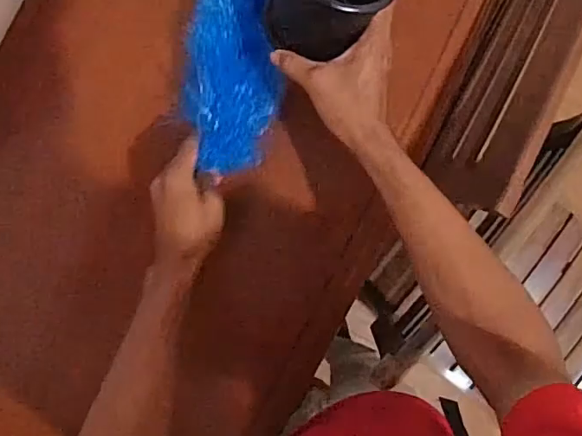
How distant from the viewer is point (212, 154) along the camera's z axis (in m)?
0.54

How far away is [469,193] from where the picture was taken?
535 millimetres

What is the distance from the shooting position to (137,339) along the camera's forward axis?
45.9 centimetres

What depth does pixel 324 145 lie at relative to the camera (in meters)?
0.64

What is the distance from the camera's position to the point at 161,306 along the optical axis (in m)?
0.48

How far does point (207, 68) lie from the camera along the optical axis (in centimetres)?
53.5

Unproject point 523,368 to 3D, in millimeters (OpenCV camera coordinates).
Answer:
(187, 124, 394)

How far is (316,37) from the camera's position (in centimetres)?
43.7

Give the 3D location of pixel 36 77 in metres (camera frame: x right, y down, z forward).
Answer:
(-0.353, -0.189, 0.662)

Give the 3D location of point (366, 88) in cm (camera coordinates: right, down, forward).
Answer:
(6.2, -10.7, 43.4)

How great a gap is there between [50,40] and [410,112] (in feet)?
1.61

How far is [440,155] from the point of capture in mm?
599

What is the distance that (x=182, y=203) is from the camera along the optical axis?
51.1 centimetres
